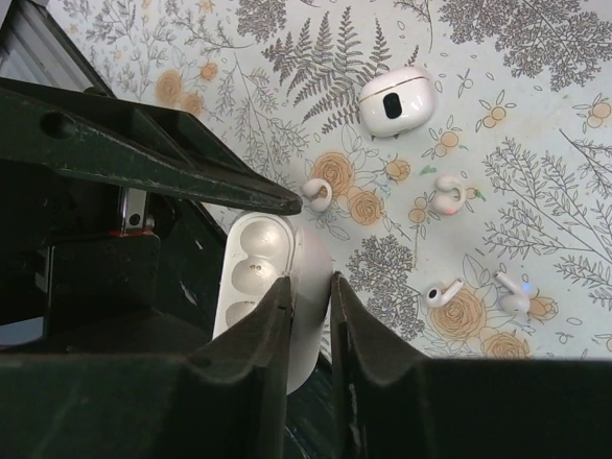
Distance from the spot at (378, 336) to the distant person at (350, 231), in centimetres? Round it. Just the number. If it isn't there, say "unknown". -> unknown
Where in the image do you see any wireless bluetooth earbuds, and how far from the camera (in centimetres)? If it isn't there, say "unknown". -> (440, 294), 29 centimetres
What depth would a depth sensor at the camera report for the rounder pinkish buds at (449, 194), in centimetres? Round it. Just the number. If it isn't there, say "unknown". -> 30
